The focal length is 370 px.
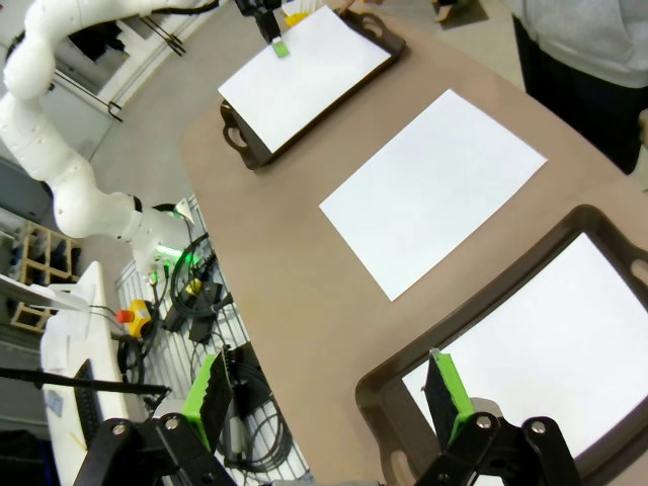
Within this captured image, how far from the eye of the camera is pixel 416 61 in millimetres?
597

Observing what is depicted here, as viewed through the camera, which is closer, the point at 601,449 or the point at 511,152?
the point at 601,449

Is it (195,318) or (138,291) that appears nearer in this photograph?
(195,318)

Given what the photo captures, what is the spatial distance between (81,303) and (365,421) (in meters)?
1.02

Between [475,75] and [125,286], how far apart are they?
43.88 inches

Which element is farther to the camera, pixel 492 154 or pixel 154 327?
pixel 154 327

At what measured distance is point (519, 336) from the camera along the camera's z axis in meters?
0.38

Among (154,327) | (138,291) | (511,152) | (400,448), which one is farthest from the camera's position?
(138,291)

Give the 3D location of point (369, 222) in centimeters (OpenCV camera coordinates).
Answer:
(6.4, -4.5, 54.2)

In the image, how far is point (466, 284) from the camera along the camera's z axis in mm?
442

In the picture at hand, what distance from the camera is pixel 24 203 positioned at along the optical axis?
9.036 ft

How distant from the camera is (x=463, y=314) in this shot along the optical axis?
1.365 feet

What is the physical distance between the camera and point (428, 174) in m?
0.52

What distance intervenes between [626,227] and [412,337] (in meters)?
0.32

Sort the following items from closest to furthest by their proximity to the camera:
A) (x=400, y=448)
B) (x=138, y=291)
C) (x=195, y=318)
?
(x=400, y=448)
(x=195, y=318)
(x=138, y=291)

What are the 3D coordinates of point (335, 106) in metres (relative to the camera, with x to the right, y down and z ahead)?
(0.018, -0.272, 0.647)

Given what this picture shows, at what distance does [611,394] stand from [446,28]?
2011mm

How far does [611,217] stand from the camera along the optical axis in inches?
14.38

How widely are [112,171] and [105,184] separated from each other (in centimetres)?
14.6

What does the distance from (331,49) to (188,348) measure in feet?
2.54

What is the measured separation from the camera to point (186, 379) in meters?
0.81

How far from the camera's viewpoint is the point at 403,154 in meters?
0.55

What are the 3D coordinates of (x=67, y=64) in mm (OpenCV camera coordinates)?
(-2792, -2032, 2839)
